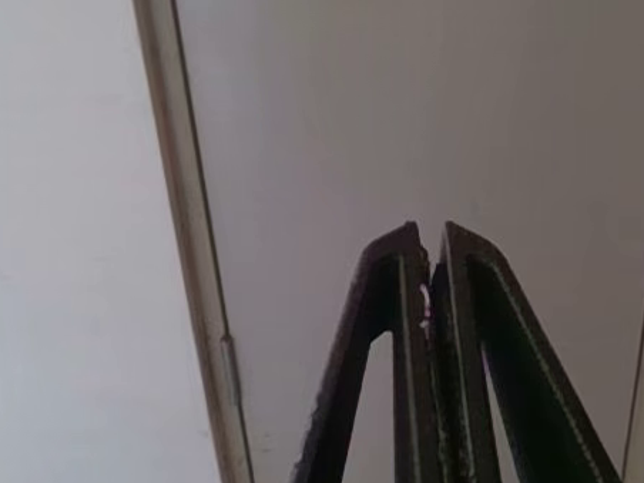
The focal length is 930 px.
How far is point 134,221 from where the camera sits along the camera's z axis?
3.491 ft

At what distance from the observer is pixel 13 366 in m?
1.199

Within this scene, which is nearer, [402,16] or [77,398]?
[402,16]

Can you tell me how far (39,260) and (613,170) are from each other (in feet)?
2.177

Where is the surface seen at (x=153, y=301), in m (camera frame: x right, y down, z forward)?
(-0.199, 0.073, 1.119)

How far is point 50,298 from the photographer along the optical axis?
113.6 cm

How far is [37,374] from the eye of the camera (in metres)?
1.203

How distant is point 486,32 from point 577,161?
6.94 inches

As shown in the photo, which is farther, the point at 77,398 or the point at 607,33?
the point at 77,398

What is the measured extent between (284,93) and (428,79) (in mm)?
152

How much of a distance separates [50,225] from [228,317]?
23.8 cm

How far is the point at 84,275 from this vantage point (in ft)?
3.650

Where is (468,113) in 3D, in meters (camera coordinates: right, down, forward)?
(0.157, -0.134, 0.988)

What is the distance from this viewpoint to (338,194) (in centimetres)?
105.3

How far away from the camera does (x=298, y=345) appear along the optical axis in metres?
1.170

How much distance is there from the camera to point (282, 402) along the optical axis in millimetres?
1221

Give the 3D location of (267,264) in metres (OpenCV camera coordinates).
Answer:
(-0.062, 0.029, 1.111)

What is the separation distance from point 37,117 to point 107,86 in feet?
0.298

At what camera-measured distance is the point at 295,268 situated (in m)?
1.112

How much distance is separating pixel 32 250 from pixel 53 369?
7.08 inches
